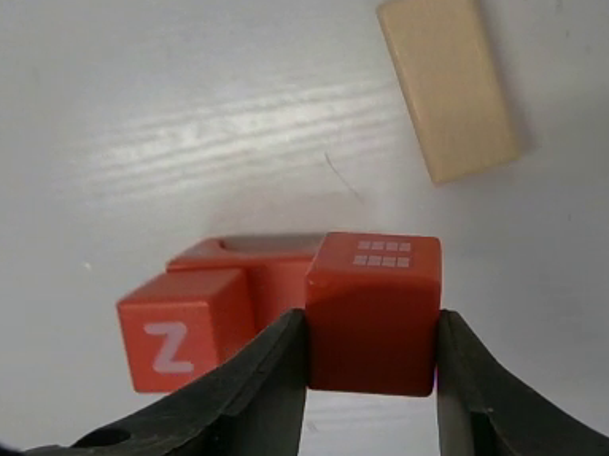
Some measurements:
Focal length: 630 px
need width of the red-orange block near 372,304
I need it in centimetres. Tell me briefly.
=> The real width of the red-orange block near 372,304 is roughly 3.0 cm.
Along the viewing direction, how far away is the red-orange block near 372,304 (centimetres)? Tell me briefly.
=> Seen from the camera, the red-orange block near 372,304 lies at a depth of 14.1 cm.
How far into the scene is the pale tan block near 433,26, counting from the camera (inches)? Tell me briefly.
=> Looking through the camera, the pale tan block near 433,26 is about 7.5 in away.
